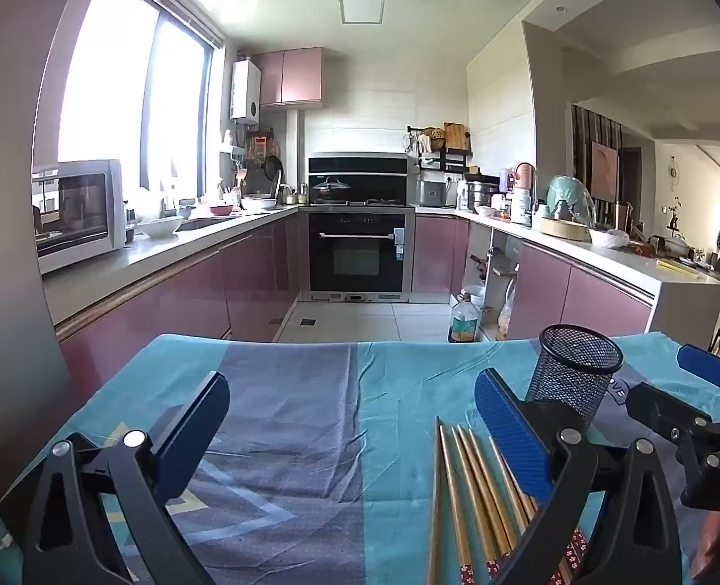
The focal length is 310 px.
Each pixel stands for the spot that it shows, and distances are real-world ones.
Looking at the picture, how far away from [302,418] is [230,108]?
8.331 ft

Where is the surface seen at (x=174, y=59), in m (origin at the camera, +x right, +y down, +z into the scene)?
(-1.203, -1.516, 1.271)

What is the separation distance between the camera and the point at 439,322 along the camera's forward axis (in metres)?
2.222

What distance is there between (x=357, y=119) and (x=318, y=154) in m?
0.515

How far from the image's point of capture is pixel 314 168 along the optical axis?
8.605 feet

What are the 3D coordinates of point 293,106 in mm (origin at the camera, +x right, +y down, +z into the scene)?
(-599, -1709, 2395)

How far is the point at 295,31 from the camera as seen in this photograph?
1750 mm

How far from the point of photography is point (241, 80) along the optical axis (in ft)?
6.239

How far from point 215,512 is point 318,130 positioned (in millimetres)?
2993

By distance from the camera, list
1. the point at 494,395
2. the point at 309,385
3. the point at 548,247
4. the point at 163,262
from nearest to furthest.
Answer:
the point at 494,395 < the point at 309,385 < the point at 163,262 < the point at 548,247

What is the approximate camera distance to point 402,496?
196mm

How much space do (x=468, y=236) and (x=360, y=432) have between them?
6.931ft

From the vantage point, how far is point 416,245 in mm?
2406

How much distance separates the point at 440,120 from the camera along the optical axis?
2564mm

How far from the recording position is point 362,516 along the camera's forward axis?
17.8 cm

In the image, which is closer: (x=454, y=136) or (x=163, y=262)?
(x=163, y=262)

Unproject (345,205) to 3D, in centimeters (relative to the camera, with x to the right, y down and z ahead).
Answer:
(-11.0, -68.2, 232.2)

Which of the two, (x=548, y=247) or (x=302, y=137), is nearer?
(x=548, y=247)

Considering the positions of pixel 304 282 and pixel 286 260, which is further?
pixel 304 282

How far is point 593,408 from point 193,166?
8.074 feet

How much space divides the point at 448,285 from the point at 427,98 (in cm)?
182.1

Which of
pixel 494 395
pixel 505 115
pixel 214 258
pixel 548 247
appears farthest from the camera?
pixel 505 115

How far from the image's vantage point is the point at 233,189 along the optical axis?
2.041 meters
